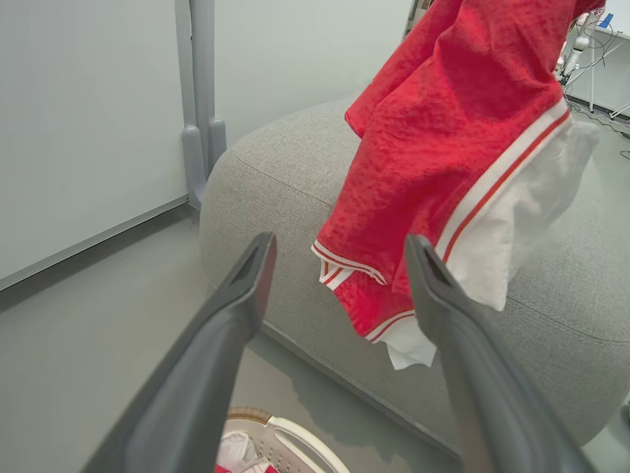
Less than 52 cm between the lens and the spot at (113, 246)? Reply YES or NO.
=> NO
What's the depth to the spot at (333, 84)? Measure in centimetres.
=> 101.2 cm
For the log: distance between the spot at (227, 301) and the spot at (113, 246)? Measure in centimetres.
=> 72.2 cm
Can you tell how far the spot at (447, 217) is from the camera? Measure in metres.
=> 0.203 m
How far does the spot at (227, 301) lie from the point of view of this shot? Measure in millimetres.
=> 78 mm
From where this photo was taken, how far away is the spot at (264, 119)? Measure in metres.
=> 0.828 m
